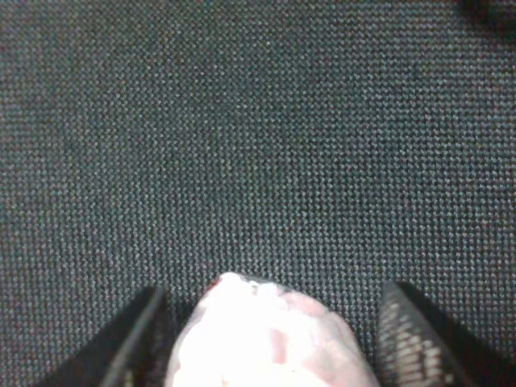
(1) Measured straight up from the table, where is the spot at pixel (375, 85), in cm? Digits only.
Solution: 0.0
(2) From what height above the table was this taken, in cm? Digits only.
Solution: 13.2
